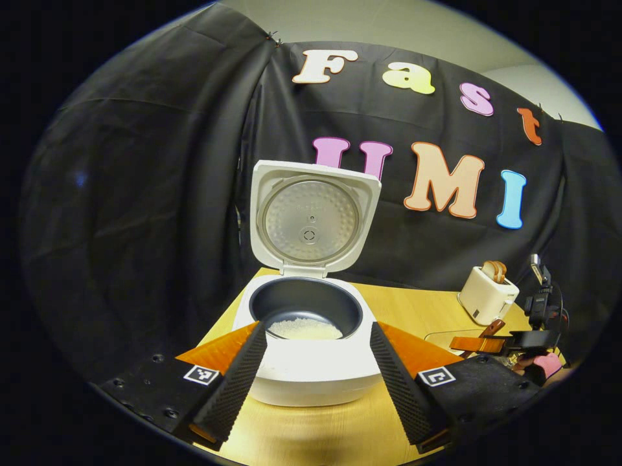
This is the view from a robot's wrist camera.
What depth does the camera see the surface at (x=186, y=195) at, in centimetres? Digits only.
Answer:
57.2
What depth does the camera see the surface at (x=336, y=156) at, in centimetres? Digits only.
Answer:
72.0
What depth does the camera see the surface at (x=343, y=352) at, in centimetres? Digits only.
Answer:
21.6
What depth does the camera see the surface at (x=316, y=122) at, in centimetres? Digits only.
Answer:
69.6
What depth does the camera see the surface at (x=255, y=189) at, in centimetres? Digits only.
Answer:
33.1
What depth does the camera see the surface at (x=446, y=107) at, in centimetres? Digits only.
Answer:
53.8
